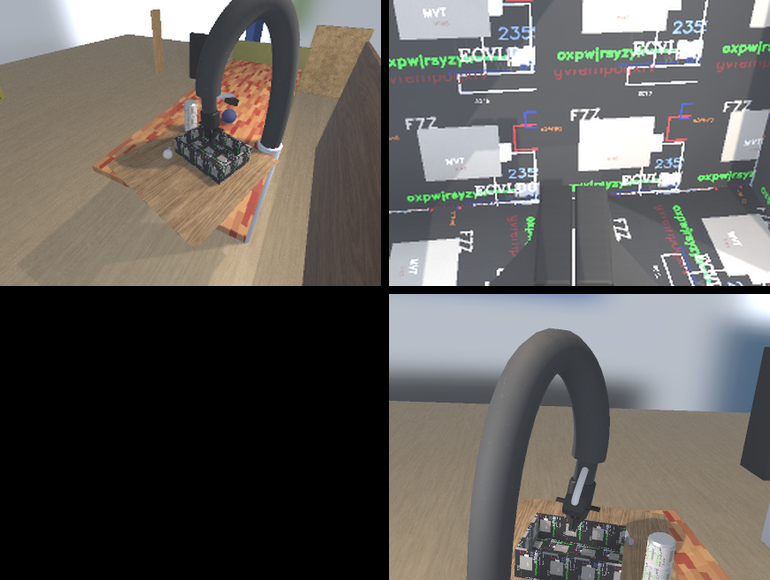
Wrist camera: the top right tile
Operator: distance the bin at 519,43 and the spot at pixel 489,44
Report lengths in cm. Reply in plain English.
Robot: Between the bin at 519,43 and the spot at pixel 489,44, the distance is 1.1 centimetres.
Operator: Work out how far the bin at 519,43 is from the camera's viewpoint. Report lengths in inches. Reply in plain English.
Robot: From the viewpoint of this photo, the bin at 519,43 is 7.4 inches away.
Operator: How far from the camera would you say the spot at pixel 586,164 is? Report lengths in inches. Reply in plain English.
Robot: The depth of the spot at pixel 586,164 is 8.9 inches.
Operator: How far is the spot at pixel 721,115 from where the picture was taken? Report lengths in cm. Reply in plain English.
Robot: Looking through the camera, the spot at pixel 721,115 is about 22.1 centimetres away.
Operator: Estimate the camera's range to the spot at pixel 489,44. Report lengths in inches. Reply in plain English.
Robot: Relative to the camera, the spot at pixel 489,44 sits at a depth of 7.4 inches.
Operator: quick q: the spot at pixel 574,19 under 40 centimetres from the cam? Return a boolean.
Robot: True
